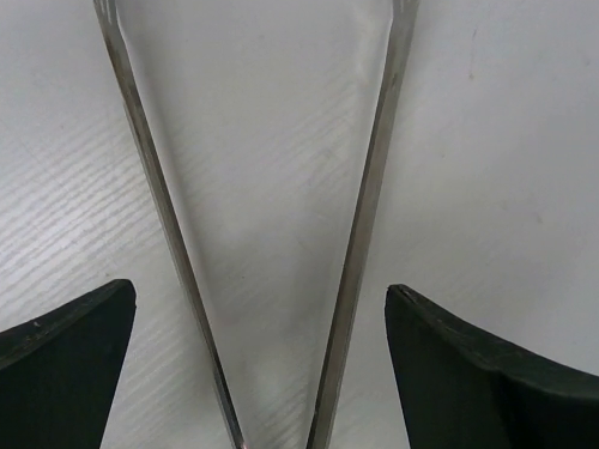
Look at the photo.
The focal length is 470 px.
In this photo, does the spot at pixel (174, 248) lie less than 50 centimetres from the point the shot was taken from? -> yes
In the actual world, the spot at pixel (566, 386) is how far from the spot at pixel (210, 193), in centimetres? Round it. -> Roughly 15 centimetres.
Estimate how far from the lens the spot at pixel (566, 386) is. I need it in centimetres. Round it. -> It's roughly 7 centimetres from the lens.
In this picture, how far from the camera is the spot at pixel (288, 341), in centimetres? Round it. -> That's 20 centimetres.
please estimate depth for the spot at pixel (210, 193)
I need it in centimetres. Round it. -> Looks like 19 centimetres.
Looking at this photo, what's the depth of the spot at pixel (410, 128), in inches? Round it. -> The depth is 8 inches.
